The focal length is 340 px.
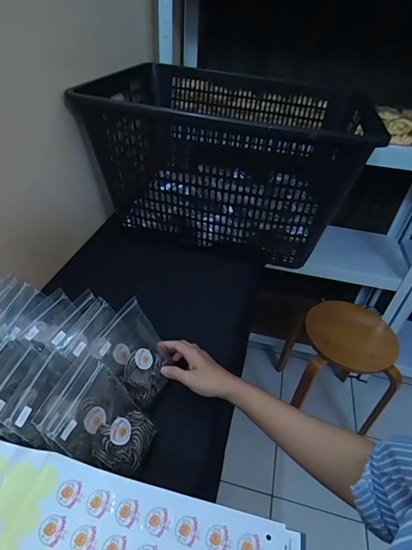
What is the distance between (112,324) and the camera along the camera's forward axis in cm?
49.5

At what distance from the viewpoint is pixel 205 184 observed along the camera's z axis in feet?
2.117

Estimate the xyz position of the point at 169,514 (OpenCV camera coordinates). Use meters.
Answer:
(-0.036, 0.234, 0.332)

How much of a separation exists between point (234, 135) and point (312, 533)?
122.6 cm

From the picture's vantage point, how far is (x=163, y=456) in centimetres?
46.2

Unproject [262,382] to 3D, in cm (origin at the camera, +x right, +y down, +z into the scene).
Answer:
(26.4, 50.2, 158.4)

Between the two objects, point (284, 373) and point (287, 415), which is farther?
point (284, 373)

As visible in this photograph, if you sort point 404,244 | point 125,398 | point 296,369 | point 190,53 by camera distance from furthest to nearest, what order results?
point 296,369 → point 404,244 → point 190,53 → point 125,398

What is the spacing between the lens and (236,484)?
1.176 m

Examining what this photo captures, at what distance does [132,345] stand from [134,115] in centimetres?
39.0

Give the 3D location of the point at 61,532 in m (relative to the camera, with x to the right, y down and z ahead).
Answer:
(-0.133, 0.237, 0.312)

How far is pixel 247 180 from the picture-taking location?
0.615 meters

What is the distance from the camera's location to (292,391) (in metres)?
1.576

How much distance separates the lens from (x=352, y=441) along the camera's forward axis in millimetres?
381

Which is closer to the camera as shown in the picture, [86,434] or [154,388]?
[86,434]

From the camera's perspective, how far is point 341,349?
110.8 cm

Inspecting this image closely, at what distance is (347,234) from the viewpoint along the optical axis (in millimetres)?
1412

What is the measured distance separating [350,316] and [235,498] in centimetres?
74.6

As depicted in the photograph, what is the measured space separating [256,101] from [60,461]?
90.5 centimetres

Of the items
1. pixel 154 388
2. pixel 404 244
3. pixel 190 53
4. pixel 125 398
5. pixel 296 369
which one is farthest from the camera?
pixel 296 369

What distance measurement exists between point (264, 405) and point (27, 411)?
27.5 centimetres

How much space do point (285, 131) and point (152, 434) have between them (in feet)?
1.580

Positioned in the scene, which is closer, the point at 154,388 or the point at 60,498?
the point at 60,498
